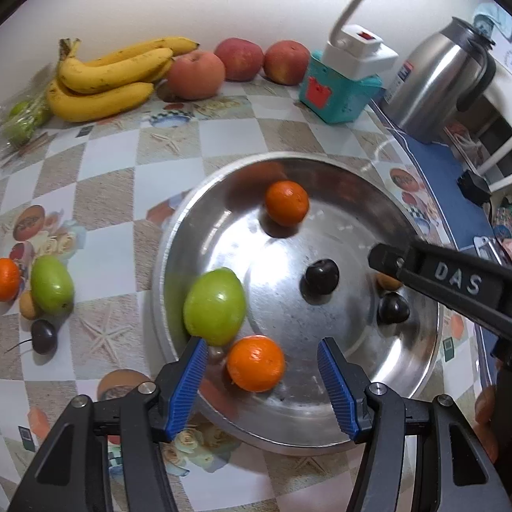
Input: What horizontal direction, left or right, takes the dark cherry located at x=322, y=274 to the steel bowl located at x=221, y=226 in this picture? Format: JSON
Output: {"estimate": "left"}
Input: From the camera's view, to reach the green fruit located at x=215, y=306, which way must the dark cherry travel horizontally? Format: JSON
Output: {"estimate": "left"}
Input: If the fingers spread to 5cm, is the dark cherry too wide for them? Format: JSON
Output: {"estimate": false}
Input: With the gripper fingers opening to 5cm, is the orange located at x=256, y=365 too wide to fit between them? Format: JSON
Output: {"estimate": false}
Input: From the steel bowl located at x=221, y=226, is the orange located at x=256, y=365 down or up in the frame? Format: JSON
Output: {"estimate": "down"}
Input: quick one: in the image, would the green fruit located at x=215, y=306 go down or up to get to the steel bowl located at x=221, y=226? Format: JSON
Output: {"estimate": "up"}
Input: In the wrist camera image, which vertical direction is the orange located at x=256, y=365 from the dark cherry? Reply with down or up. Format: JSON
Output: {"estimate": "down"}
